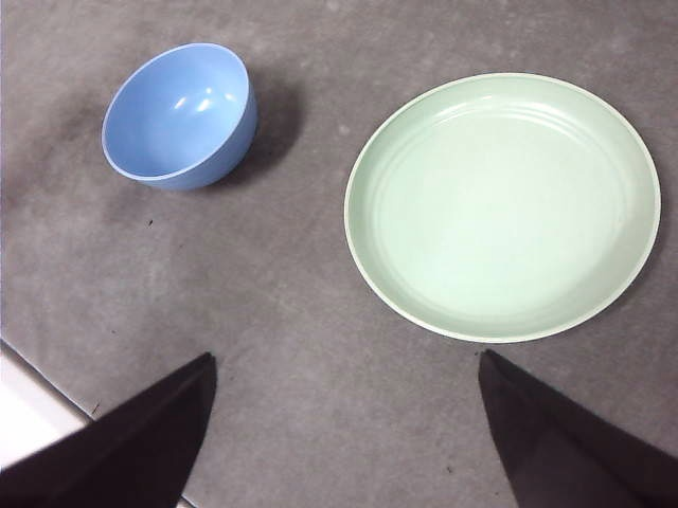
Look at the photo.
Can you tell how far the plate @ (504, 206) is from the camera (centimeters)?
Roughly 33.7 cm

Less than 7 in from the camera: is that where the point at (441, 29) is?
Nope

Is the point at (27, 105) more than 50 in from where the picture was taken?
Nope

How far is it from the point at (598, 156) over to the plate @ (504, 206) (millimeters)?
Roughly 71 mm

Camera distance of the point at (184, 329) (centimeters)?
Roughly 37.4 cm

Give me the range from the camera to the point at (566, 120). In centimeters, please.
Roughly 34.3 cm

